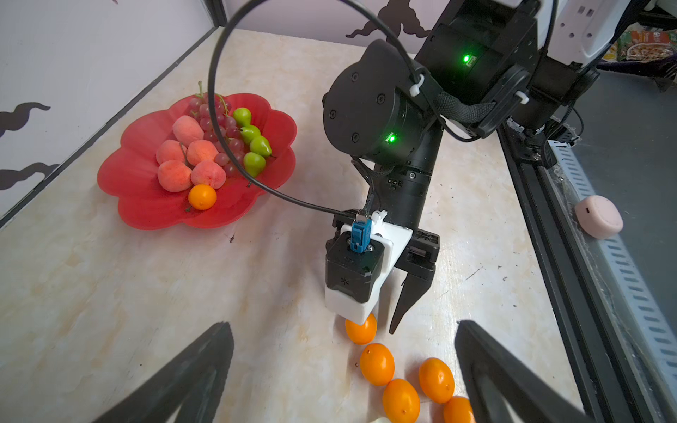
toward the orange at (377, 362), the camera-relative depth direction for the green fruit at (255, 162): closer
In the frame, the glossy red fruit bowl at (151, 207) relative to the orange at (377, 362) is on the left.
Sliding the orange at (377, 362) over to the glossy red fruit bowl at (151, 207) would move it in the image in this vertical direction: up.
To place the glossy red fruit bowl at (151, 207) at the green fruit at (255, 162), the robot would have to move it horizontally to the right in the image.
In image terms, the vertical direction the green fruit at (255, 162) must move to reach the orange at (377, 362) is down.
